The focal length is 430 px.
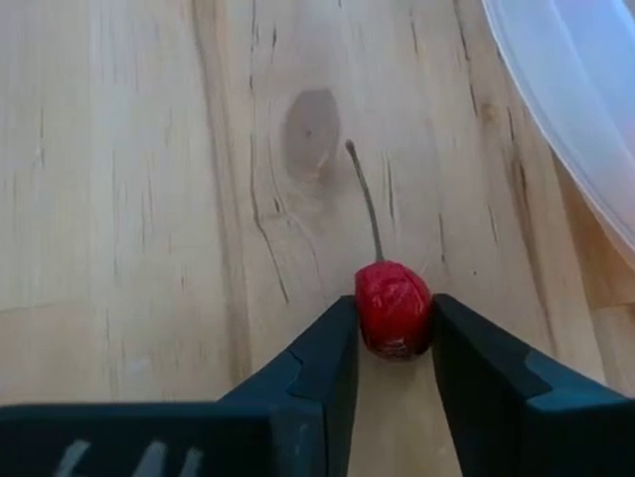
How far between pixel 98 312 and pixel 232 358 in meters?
0.042

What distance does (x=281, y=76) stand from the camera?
139 mm

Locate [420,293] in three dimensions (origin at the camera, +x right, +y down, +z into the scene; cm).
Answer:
(2.5, 1.3, 10.1)

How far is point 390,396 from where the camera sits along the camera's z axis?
0.110 meters

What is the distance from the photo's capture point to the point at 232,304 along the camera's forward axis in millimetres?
125

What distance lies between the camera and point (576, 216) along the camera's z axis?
11.4 cm

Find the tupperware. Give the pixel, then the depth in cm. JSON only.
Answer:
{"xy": [615, 174], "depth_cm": 6.8}

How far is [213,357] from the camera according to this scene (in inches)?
4.82

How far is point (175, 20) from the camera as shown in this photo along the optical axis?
5.71 inches

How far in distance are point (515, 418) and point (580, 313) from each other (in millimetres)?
68

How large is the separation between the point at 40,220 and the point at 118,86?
0.160ft

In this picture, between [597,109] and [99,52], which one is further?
[99,52]

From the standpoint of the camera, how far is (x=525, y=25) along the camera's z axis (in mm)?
76

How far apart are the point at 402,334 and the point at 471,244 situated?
0.037m

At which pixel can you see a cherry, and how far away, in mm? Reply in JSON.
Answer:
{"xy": [390, 308], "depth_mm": 99}

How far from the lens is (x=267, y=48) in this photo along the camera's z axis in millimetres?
141

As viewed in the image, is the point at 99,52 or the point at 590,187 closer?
the point at 590,187

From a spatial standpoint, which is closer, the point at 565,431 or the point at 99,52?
the point at 565,431

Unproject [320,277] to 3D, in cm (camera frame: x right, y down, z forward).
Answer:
(0.1, 1.1, 12.3)
